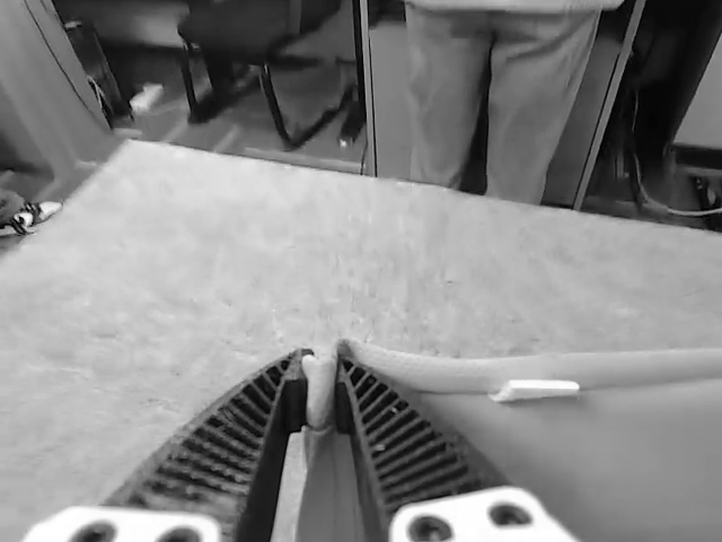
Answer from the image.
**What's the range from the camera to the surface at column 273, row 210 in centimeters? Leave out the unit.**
49.0

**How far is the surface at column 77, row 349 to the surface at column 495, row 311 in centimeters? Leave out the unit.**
32.7

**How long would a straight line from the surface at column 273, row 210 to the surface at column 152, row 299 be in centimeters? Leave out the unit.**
13.5

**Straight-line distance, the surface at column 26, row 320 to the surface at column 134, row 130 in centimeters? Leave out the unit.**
170.8

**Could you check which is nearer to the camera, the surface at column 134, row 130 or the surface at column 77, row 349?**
surface at column 77, row 349

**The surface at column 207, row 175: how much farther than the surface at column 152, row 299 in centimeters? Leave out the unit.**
10.1

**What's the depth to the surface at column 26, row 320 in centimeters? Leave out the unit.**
43.2

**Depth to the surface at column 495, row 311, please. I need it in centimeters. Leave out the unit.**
39.3

